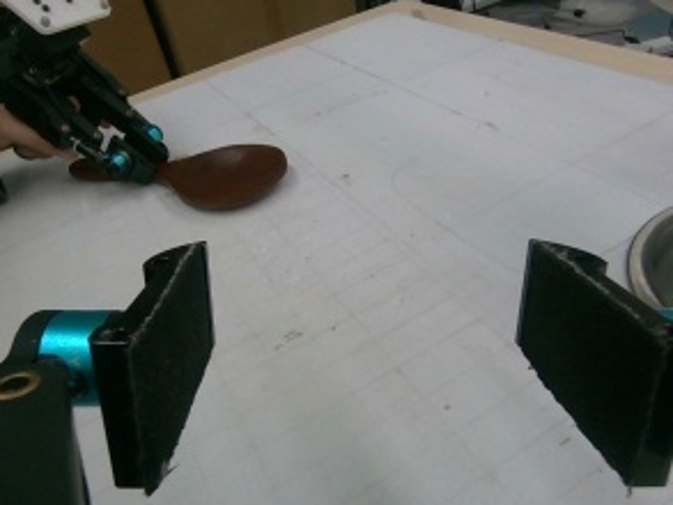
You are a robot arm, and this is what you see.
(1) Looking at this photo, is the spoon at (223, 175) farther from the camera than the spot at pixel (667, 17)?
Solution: no
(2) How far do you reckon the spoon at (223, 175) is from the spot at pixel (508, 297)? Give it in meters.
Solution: 0.219
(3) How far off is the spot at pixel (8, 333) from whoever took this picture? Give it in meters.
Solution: 0.288
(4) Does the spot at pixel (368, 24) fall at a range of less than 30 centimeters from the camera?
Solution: no
